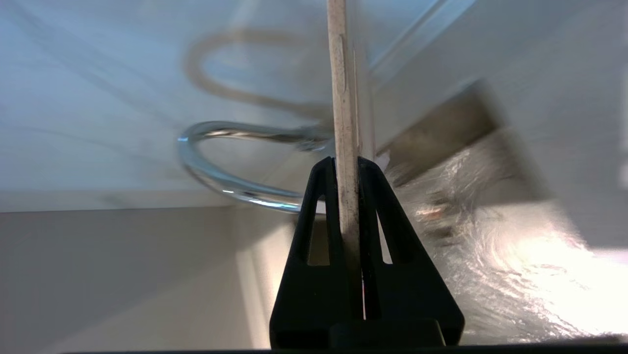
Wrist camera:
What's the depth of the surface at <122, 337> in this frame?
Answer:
0.638 m
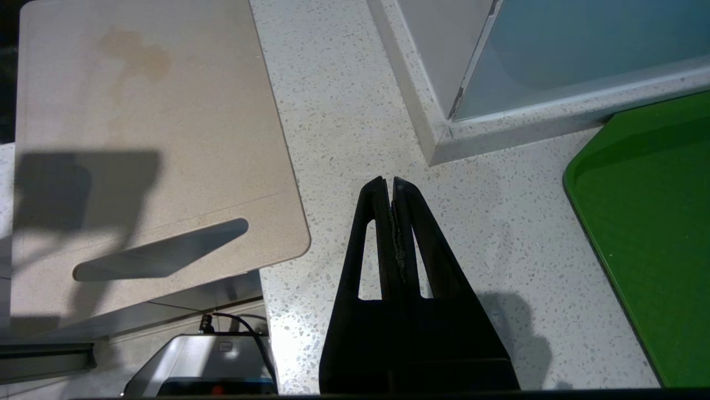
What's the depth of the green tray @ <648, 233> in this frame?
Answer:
0.307 m
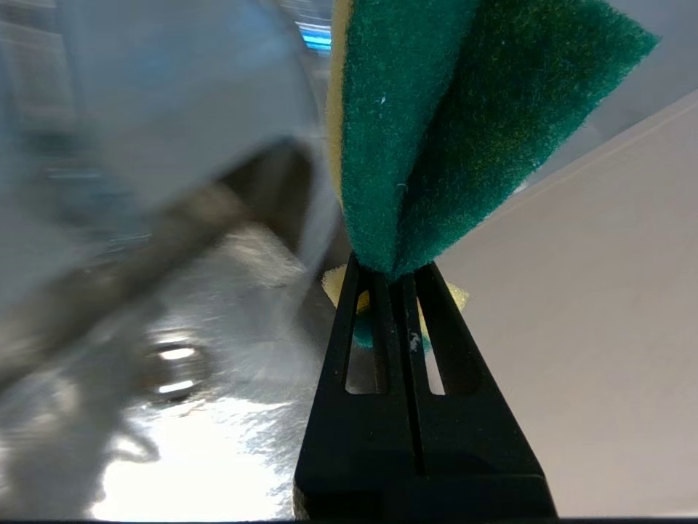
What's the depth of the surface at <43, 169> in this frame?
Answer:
0.447 m
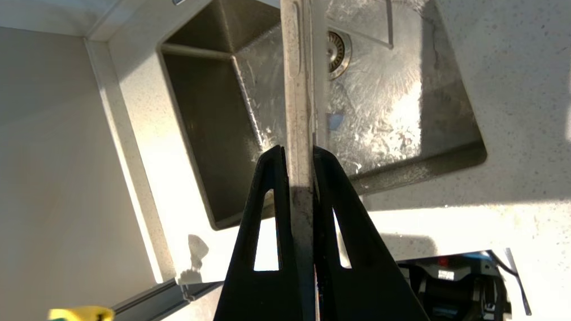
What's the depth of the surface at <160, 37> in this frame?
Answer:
0.764 m
